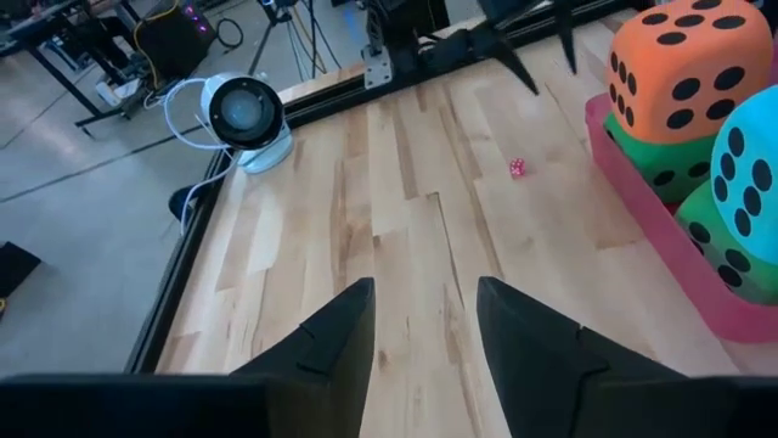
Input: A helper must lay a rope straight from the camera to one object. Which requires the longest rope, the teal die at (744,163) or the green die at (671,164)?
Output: the green die
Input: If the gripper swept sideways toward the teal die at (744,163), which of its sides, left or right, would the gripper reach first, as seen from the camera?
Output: left
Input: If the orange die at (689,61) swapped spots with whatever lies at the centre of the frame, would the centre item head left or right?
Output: right
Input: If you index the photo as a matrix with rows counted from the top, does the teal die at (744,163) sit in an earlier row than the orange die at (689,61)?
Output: no
